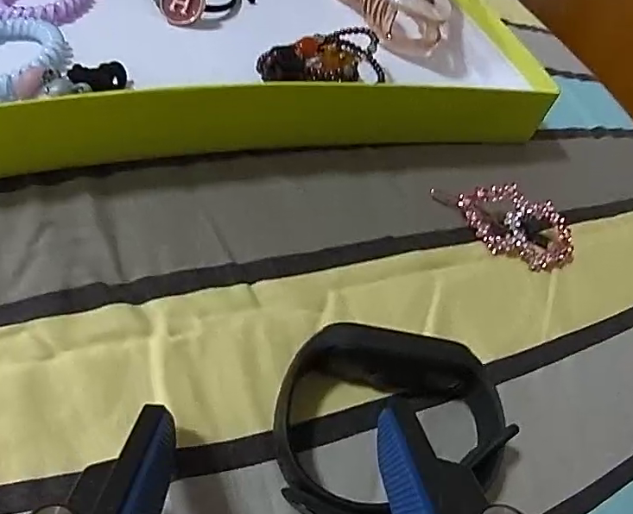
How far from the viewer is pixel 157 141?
0.164m

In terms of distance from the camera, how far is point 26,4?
210mm

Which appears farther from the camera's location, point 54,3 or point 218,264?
point 54,3

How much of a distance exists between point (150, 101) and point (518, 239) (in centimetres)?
13.8

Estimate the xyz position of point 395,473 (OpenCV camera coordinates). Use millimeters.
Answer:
(17, 44, 101)

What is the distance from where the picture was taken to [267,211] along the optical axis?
0.567 feet

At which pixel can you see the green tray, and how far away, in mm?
(196, 123), 164 mm

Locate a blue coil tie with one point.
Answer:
(6, 63)

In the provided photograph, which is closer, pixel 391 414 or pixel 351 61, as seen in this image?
pixel 391 414

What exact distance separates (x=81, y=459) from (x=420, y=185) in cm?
15.0

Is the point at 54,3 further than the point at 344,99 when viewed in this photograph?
Yes

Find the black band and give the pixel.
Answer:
(373, 356)

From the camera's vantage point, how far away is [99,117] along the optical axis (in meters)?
0.146

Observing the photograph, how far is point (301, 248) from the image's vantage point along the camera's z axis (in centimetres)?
16.7

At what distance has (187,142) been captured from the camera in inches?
6.70

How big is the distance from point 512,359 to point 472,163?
9.0 centimetres

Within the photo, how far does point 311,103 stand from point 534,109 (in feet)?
0.357

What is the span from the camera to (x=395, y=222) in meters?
0.185

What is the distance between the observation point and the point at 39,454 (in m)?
0.111

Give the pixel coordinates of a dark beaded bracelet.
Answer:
(325, 60)

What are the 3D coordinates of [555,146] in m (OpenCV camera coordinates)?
(0.121, -0.056, 0.245)
